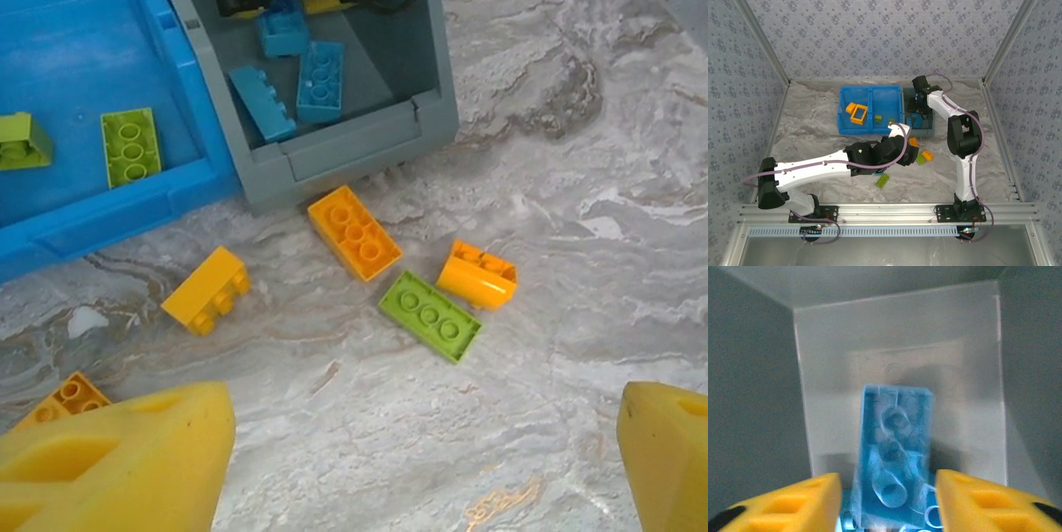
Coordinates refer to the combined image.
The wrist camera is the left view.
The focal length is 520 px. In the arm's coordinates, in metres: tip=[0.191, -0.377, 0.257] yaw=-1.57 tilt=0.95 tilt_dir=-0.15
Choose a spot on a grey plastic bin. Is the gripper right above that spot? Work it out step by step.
Grey plastic bin: at (366, 128)
Where the gripper would land: (341, 467)
Error right in the image ≈ -0.002 m
Error up in the image ≈ 0.195 m
Image right, in the arm's axes = (cos(yaw), sin(yaw)) = (cos(-1.57), sin(-1.57)) = (0.001, -1.000)
Image up, in the arm's axes = (-sin(yaw), cos(yaw)) = (1.000, 0.001)
Move = error right × image right + error up × image up = -0.002 × (0.001, -1.000) + 0.195 × (1.000, 0.001) = (0.195, 0.002) m
New position = tip + move = (0.191, -0.377) + (0.195, 0.002) = (0.386, -0.375) m
Length of the move = √(0.195² + 0.002²) = 0.195 m
Lined up (within 0.02 m)? 0.195 ≥ 0.02, so no
